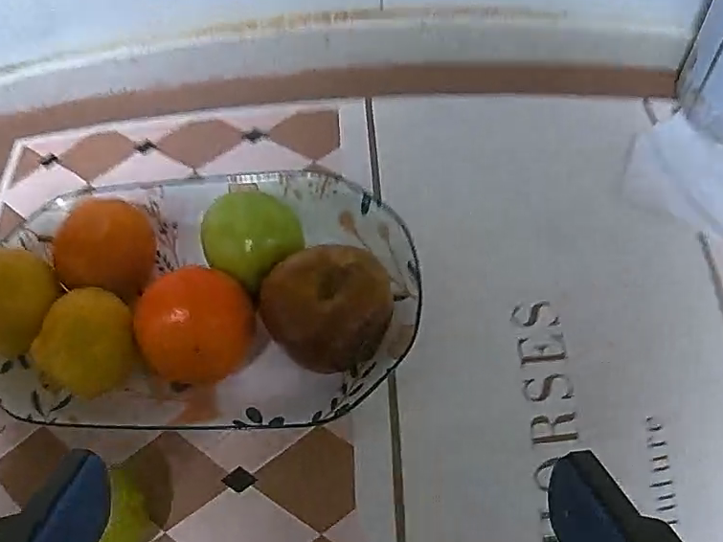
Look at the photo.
Q: Tell me whether the orange located at <195, 323> needs to go down or up in the image to reach the green apple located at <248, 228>.
A: Up
Q: For the yellow fruit located at <9, 293> to end up horizontally centred in the image, which way sideways does it need to move?
A: Right
Q: Compared to the green apple, is the yellow fruit located at <9, 293> more to the left or to the right in this photo?
A: Left
Q: width of the orange located at <195, 323> more than 94mm? True or false?
A: False
